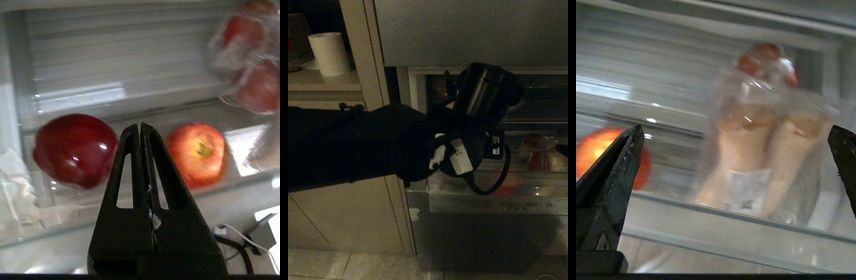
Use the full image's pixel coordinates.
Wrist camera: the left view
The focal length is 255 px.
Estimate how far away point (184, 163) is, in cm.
25.6
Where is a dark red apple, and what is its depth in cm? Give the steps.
Position in the image: (74, 149)
Endpoints: (63, 184), (85, 114)
Apparent span = √((85 − 63)² + (184 − 114)²) = 73 px
Real span ≈ 7.4 cm
Depth = focal length × real span ÷ apparent span = 255 × 7.4 ÷ 73 = 25.8 cm
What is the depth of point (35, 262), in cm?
17.3
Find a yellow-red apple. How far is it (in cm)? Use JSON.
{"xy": [198, 152], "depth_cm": 25.9}
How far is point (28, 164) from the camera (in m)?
0.271
